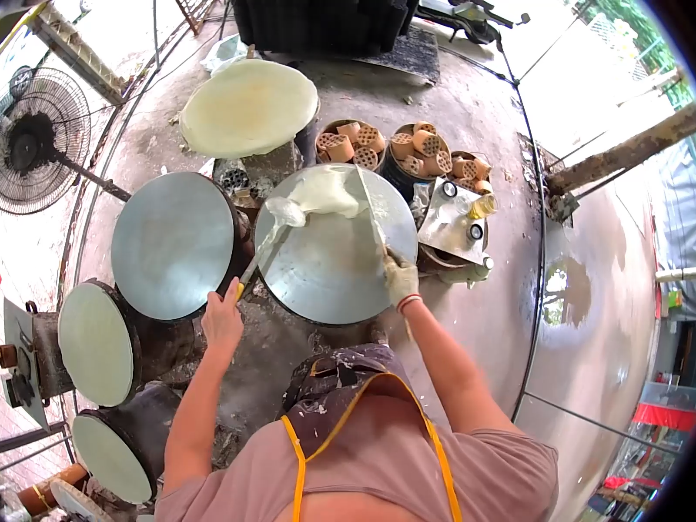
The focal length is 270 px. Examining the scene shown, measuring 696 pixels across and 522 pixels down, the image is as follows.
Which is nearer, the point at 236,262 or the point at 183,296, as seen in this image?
the point at 183,296

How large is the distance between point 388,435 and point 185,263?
573 mm

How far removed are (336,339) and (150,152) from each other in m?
1.820

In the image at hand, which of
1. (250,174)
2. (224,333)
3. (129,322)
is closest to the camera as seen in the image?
(224,333)

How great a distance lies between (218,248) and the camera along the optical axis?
1.914ft

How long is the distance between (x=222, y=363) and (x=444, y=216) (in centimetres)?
93.6

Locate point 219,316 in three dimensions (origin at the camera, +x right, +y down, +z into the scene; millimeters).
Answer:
(-229, 101, 434)

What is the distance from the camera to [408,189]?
3.930ft

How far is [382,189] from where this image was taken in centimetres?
66.3

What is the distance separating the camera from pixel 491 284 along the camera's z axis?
1577 millimetres

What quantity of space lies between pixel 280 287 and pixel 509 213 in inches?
72.54

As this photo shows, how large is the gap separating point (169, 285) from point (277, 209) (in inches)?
13.07

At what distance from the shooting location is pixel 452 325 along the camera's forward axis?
1576 millimetres

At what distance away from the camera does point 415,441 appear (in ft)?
0.730

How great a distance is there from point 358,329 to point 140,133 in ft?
7.017

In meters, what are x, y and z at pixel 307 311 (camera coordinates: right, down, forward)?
(-0.092, 0.116, 0.605)

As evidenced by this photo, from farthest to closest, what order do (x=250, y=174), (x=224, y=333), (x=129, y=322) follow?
(x=250, y=174), (x=129, y=322), (x=224, y=333)

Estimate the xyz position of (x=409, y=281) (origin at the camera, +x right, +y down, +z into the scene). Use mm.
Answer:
(127, 42, 540)

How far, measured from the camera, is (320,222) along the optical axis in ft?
2.029

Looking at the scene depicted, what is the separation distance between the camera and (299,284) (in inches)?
23.69

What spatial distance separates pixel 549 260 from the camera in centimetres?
177.5

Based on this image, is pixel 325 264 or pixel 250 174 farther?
pixel 250 174
